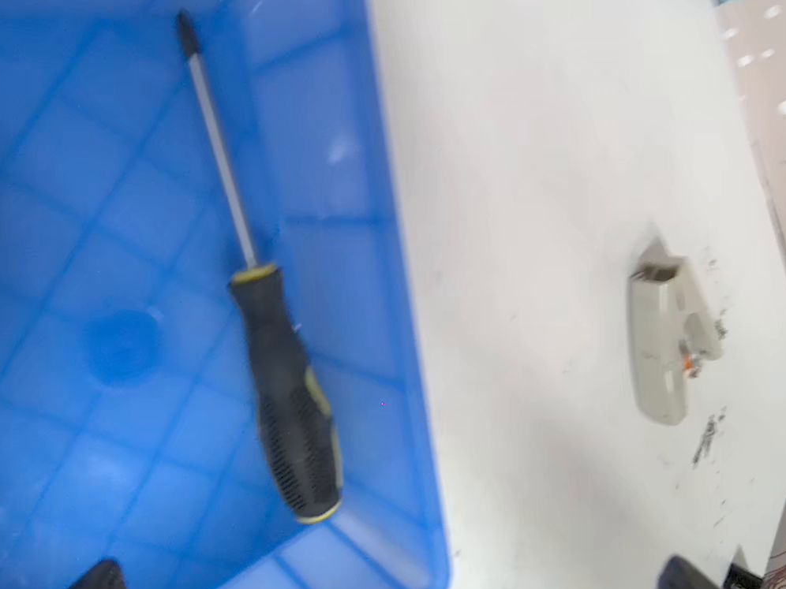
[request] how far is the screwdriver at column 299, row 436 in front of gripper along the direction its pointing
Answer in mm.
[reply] Approx. 72 mm.
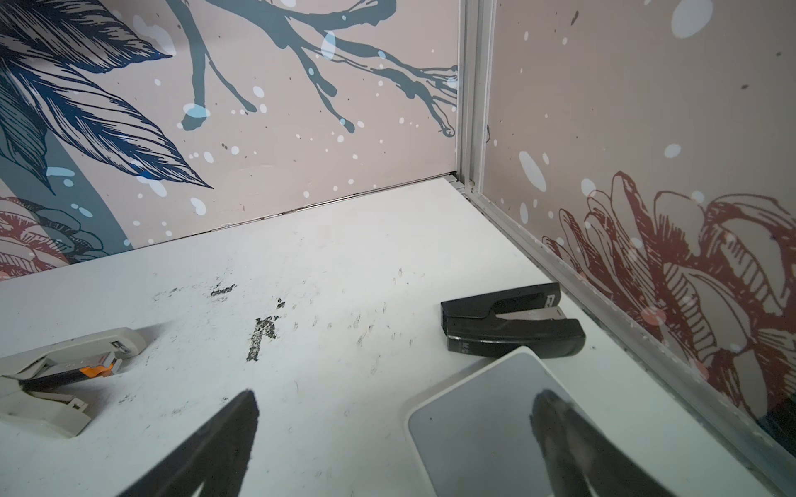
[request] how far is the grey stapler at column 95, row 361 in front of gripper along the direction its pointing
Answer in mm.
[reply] Approx. 104 mm.
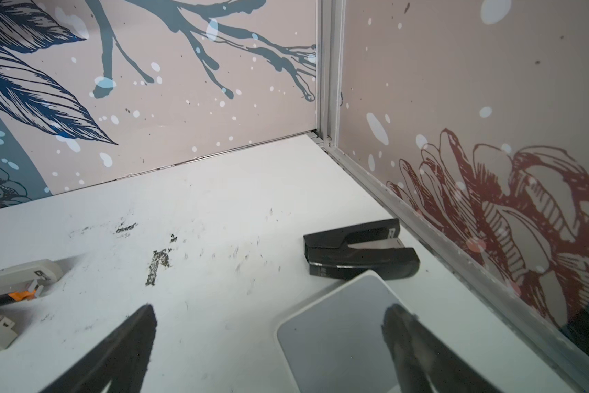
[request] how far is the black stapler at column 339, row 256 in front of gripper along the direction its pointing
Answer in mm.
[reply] Approx. 108 mm.
